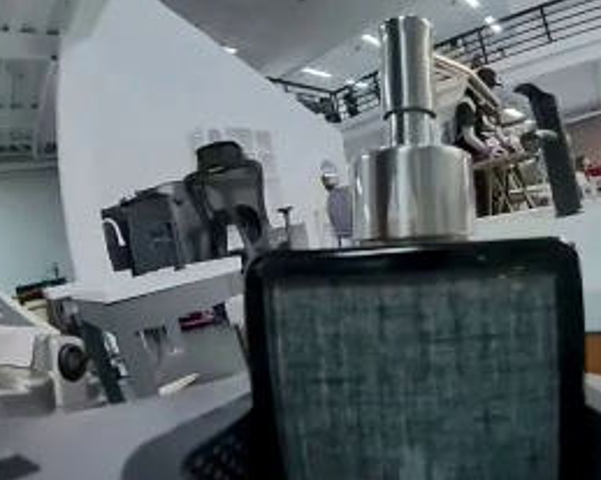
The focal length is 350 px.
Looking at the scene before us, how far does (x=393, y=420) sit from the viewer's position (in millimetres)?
79

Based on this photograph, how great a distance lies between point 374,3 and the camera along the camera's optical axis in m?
6.597

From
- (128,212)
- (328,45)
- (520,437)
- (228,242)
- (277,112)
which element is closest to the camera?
(520,437)

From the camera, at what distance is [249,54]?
8.563 metres

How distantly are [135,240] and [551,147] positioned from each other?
2.857 m

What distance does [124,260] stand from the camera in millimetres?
2794

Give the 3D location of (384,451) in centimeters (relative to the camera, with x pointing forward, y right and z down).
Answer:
(8.0, 1.7, 5.2)

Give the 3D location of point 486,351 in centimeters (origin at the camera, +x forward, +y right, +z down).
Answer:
(7.2, 4.1, 2.7)

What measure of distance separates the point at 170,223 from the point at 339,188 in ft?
6.010

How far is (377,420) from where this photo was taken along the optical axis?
0.265 ft

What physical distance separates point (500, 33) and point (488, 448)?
23.496 ft

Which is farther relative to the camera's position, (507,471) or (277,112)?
(277,112)

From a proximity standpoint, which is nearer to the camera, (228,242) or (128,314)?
(128,314)

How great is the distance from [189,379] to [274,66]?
8756 millimetres

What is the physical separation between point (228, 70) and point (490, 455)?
504.1 cm

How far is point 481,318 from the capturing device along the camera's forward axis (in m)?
0.073

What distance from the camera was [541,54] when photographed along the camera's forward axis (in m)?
4.312

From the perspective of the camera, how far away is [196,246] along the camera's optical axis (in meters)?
2.644

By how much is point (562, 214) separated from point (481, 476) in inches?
17.47

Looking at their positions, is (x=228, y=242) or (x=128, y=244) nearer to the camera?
(x=228, y=242)

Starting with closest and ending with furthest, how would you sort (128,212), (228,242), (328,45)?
(228,242)
(128,212)
(328,45)

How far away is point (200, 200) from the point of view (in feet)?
7.676

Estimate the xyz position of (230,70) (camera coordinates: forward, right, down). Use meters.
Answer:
(4.508, -1.010, -2.158)
